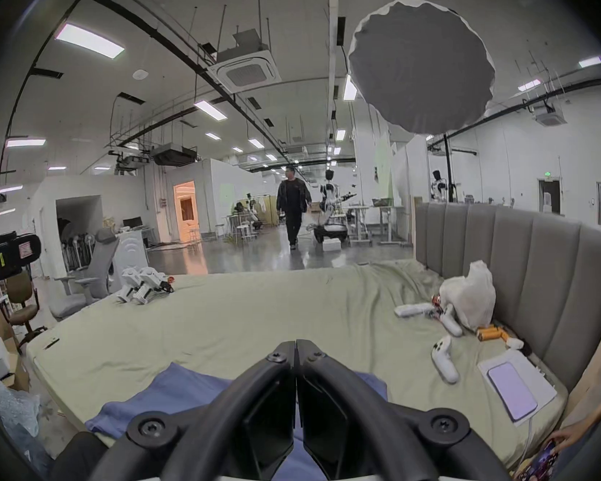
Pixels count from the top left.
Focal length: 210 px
Does point (202, 389) appear deeper in the image than point (147, 219)?
[1] Yes
[2] No
[2] No
Please verify whether the lens is less than 20 m from point (266, 111).
[1] Yes
[2] No
[1] Yes
depth from camera for point (175, 258)
[1] 7.5 m
[2] 4.4 m
[2] 4.4 m
Ranking point (234, 299) and point (203, 285) by distance from the camera, which comes out farther?
[1] point (234, 299)
[2] point (203, 285)
[2] point (203, 285)
Tell me how far into the scene point (191, 260) sits, measured from the camera.
[1] 6.2 m
[2] 4.1 m
[2] 4.1 m
